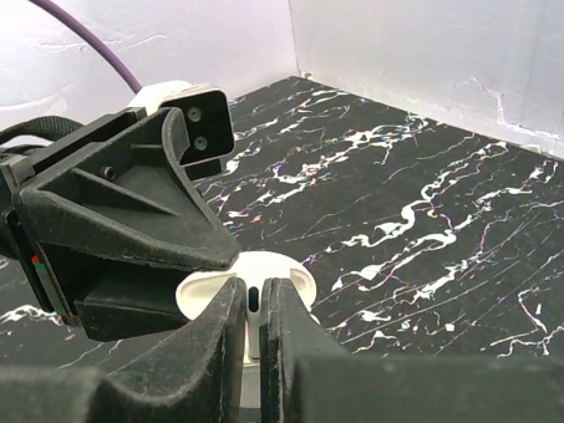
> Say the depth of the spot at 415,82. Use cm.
Somewhere near 64.9 centimeters.
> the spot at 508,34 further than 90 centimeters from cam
no
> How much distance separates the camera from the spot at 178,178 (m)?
Around 0.206 meters.
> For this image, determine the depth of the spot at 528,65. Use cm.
Somewhere near 51.7 centimeters.
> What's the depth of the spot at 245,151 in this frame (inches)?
Close to 23.7 inches.
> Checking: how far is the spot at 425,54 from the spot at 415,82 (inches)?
About 1.6 inches, straight-line.
